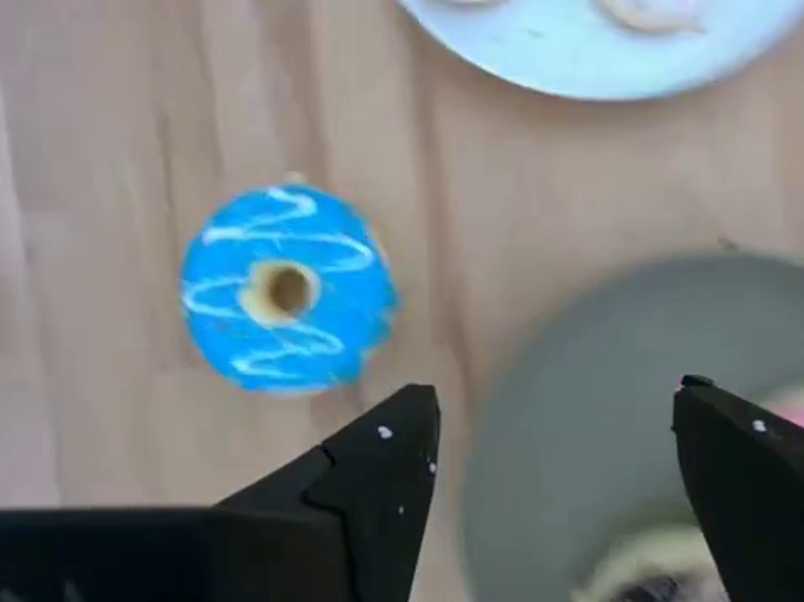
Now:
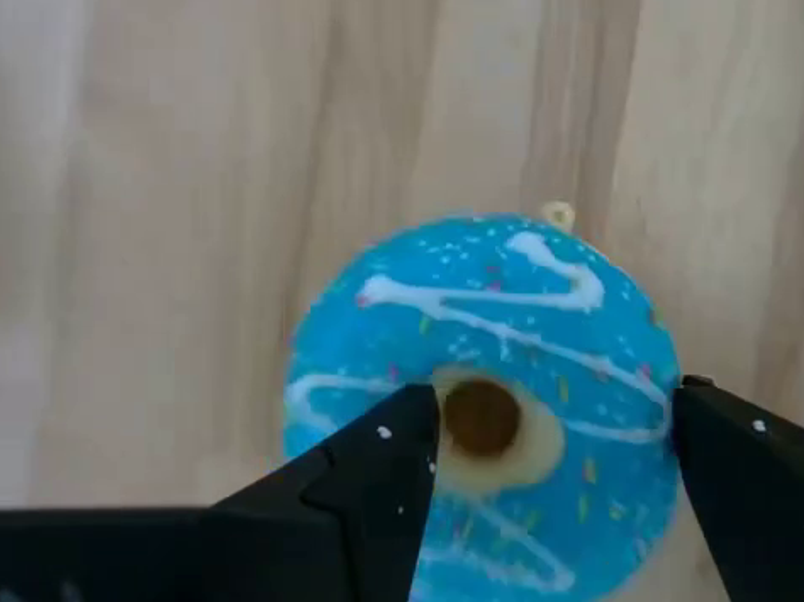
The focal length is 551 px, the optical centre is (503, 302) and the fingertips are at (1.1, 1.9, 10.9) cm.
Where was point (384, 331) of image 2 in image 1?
[220, 254]
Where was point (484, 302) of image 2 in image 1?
[262, 225]
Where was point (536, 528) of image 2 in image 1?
[319, 325]
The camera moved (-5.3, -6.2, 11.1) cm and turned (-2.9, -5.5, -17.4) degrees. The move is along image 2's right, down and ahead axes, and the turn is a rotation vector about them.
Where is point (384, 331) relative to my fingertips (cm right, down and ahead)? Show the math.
In image 1: (220, 254)
Lens distortion: small
With the camera's turn undone = (220, 254) rotated by (2.9, 5.5, 17.4) degrees = (311, 156)
Shift in y = 156 - 331 = -175 px
Pixels from centre = 156 - 302 = -146 px
Depth = (focal length · move down - pixels from centre · move ahead) / shift = (551 · (-6.2) - (-146) · 11.1) / (-175) = (-3416.2 - (-1620.6)) / (-175) = -1795.6 / (-175) = 10.3 cm
Right of the camera = (x - centre x) · depth / focal length = (384 - 503) · 10.3 / 551 = -2.2 cm
Down from the camera = (y - centre y) · depth / focal length = (331 - 302) · 10.3 / 551 = 0.5 cm
From the fingertips = (right, down, depth) - fingertips = (-2.2, 0.5, 10.3) - (1.1, 1.9, 10.9) = (-3.3, -1.4, -0.6) cm
Between the fingers? maybe
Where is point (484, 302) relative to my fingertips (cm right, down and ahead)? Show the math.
In image 1: (262, 225)
Lens distortion: small
With the camera's turn undone = (262, 225) rotated by (2.9, 5.5, 17.4) degrees = (356, 140)
Shift in y = 140 - 302 = -162 px
Pixels from centre = 140 - 302 = -162 px
Depth = (focal length · move down - pixels from centre · move ahead) / shift = (551 · (-6.2) - (-162) · 11.1) / (-162) = (-3416.2 - (-1798.2)) / (-162) = -1618 / (-162) = 10.0 cm
Right of the camera = (x - centre x) · depth / focal length = (484 - 503) · 10.0 / 551 = -0.3 cm
Down from the camera = (y - centre y) · depth / focal length = (302 - 302) · 10.0 / 551 = 0.0 cm
From the fingertips = (right, down, depth) - fingertips = (-0.3, 0.0, 10.0) - (1.1, 1.9, 10.9) = (-1.4, -1.9, -0.9) cm
Between the fingers? no
